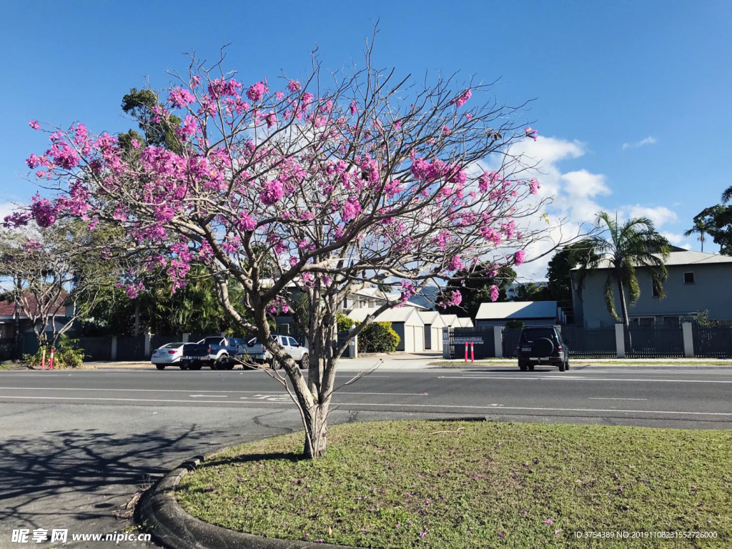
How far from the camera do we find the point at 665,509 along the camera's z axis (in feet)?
14.3

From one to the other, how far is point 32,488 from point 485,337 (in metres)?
27.4

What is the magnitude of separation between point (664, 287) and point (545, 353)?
71.2ft

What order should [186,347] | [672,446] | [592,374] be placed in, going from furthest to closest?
[186,347], [592,374], [672,446]

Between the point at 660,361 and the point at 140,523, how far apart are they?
25.9m

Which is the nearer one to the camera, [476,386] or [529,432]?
[529,432]

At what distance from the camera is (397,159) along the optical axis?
522cm

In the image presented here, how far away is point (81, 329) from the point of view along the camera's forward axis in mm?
41250

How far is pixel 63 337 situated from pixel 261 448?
2971 cm

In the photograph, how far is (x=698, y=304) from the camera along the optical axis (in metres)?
36.9

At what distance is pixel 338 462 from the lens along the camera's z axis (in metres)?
5.99

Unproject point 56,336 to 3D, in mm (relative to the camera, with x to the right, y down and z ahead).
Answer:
(-17673, 3526, 31359)

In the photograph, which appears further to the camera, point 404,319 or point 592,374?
point 404,319

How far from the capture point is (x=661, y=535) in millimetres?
3932

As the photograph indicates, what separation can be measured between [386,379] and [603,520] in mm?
13705

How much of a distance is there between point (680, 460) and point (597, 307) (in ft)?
117

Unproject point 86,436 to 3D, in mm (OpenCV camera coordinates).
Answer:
(-4600, 2662, 9039)

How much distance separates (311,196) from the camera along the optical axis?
7395mm

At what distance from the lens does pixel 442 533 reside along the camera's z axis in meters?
4.13

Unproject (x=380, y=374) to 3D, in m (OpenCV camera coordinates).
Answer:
(0.54, 3.67, 20.08)

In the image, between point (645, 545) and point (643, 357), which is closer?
point (645, 545)

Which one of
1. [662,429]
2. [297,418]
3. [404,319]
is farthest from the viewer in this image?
[404,319]

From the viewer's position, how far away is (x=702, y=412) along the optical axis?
10.0 m
